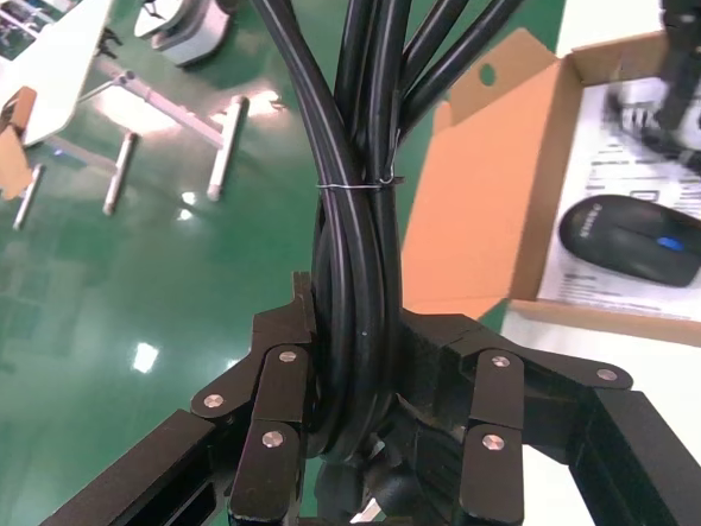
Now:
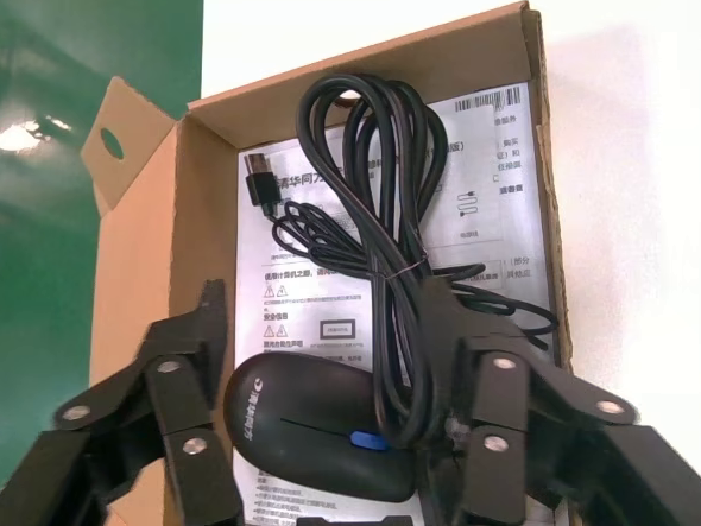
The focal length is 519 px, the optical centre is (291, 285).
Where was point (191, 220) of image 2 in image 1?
[554, 119]
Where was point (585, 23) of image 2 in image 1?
out of view
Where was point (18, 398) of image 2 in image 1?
[231, 312]
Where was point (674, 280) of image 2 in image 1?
out of view
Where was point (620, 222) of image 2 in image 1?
out of view
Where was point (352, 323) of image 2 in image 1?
[655, 193]
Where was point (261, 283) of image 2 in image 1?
[587, 168]
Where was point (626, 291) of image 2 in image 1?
out of view
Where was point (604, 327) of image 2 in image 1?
out of view
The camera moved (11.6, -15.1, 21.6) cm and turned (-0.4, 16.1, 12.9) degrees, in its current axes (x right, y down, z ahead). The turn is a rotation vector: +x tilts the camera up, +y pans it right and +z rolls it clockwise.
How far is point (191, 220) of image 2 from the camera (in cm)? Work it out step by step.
In image 1: (554, 119)
Lens distortion: small
Corrected for the turn = (554, 119) rotated by (0.4, -16.1, -12.9) degrees = (352, 94)
Parallax in x = 352 - 191 = 161 px
Pixels from centre = 352 - 291 = 61 px
Depth = (focal length · move right - pixels from centre · move ahead) / parallax = (519 · 11.6 - 61 · 21.6) / 161 = (6020.4 - 1317.6) / 161 = 4702.8 / 161 = 29.2 cm
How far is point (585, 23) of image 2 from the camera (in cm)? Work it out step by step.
In image 1: out of view, so can't triangulate
Depth by eye ≈ 23.5 cm
